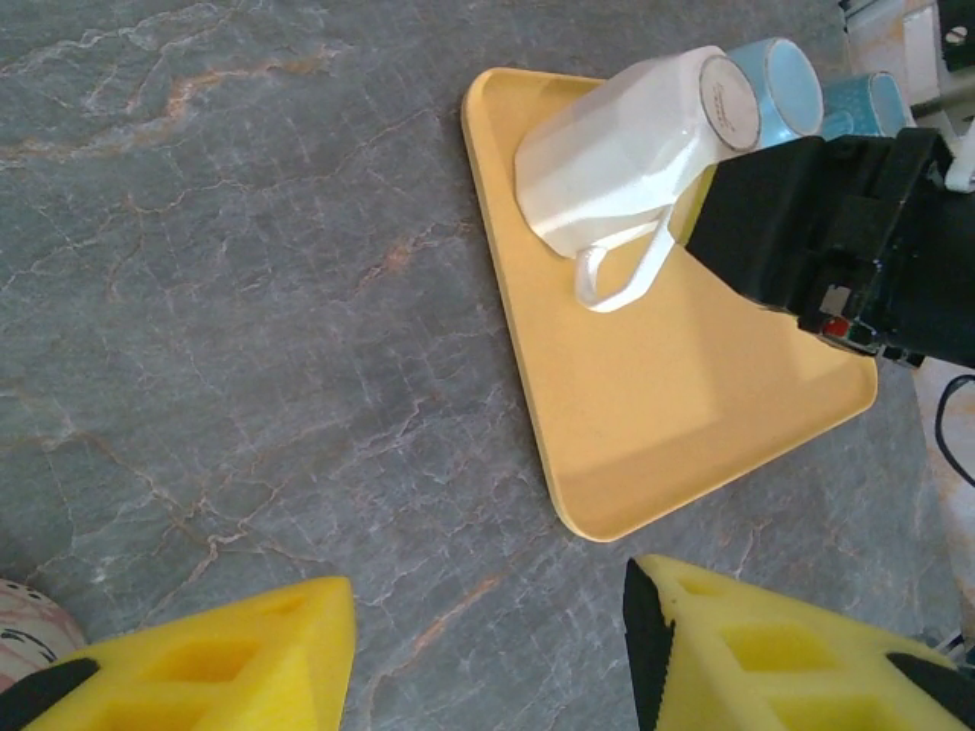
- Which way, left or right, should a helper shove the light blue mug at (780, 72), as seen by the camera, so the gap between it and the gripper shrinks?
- left
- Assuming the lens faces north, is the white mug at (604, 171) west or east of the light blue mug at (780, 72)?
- west
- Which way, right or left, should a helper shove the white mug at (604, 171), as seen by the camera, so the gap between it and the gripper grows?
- right
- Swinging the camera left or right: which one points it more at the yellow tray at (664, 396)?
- right
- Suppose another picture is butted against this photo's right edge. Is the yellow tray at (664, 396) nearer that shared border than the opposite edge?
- yes
